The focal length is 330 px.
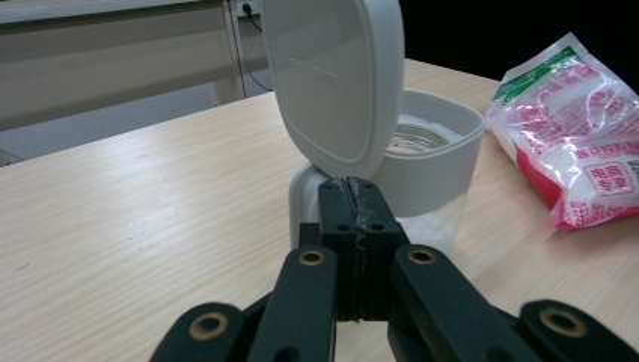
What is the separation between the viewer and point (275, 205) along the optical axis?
0.944ft

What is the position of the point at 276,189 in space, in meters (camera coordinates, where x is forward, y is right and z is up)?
(0.307, -0.040, -0.008)

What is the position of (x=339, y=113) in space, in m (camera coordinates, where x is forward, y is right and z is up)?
(0.129, 0.008, 0.026)

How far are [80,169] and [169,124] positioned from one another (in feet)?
0.400

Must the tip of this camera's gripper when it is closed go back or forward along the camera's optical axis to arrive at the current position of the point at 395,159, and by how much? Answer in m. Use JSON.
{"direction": "forward", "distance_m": 0.035}

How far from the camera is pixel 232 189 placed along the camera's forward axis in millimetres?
310

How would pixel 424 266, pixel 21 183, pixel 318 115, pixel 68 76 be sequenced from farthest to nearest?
1. pixel 68 76
2. pixel 21 183
3. pixel 318 115
4. pixel 424 266

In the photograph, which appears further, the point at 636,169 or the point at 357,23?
the point at 636,169

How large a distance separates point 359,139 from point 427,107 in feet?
0.315

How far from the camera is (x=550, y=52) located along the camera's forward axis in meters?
0.346

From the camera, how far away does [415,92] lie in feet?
0.665

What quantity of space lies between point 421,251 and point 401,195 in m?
0.086

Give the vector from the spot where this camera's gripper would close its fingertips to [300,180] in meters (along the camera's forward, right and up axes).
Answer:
(0.053, -0.019, 0.008)

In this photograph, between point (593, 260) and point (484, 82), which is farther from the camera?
point (484, 82)

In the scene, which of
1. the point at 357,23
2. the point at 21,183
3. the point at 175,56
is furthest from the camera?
the point at 175,56

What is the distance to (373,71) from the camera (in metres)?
0.104

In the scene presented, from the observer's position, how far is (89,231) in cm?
27.0

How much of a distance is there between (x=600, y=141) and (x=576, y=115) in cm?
7.7

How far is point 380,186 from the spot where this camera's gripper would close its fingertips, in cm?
5.1

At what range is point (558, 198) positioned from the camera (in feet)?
0.797

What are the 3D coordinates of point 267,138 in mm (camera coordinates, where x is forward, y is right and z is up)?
(394, -62, 52)

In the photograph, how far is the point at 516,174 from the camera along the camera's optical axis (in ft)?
1.020

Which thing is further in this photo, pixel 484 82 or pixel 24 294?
pixel 484 82

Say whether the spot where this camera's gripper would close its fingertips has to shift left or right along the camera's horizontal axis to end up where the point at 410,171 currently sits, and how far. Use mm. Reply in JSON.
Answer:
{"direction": "right", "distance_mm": 32}

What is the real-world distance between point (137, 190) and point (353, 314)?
0.973ft

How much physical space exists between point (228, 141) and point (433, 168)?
11.60 inches

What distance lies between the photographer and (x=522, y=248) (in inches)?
9.26
